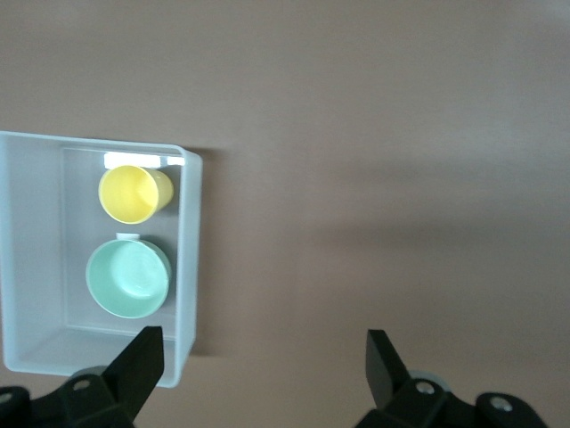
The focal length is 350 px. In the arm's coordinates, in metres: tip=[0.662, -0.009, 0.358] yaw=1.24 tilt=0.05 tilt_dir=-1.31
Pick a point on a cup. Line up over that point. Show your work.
Cup: at (134, 192)
Going straight down, the gripper lands at: (292, 230)
Offset right in the image ≈ -0.227 m
Offset up in the image ≈ 0.064 m
Image right, in the arm's axes = (cos(yaw), sin(yaw)) = (cos(1.24), sin(1.24)) = (0.325, 0.946)
Image up, in the arm's axes = (-sin(yaw), cos(yaw)) = (-0.946, 0.325)
Move = offset right * image right + offset up * image up = -0.227 * (0.325, 0.946) + 0.064 * (-0.946, 0.325) = (-0.134, -0.194) m
Target = tip + move = (0.662, -0.009) + (-0.134, -0.194) = (0.528, -0.203) m
Distance to move = sqrt((-0.134)^2 + (-0.194)^2) = 0.236 m
Lined up before the move (within 0.02 m)? 0.236 >= 0.02, so no
